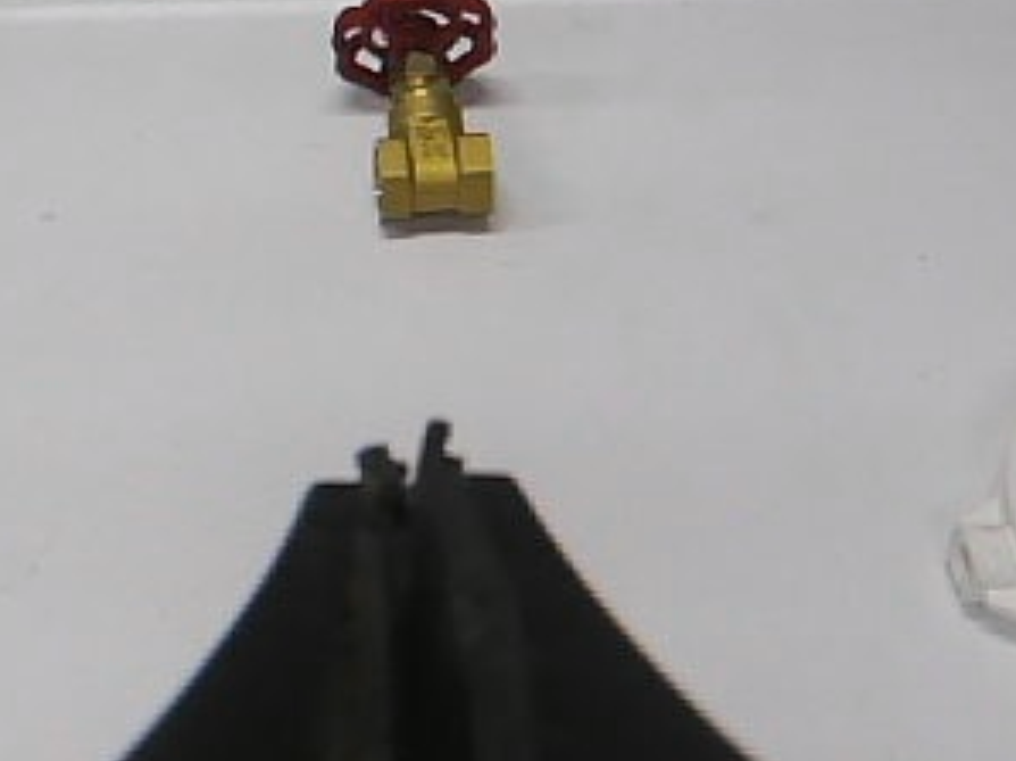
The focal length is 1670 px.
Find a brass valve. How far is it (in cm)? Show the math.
Location: (434, 162)
Edge pixels: (383, 136), (489, 136)
Span in pixels = 489 - 383 = 106 px
True span ≈ 3.2 cm
Depth = focal length × true span / span in pixels = 1670 × 3.2 / 106 = 50.4 cm
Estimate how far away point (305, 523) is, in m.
0.119
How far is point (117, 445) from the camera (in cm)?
43.5
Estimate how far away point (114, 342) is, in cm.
46.3
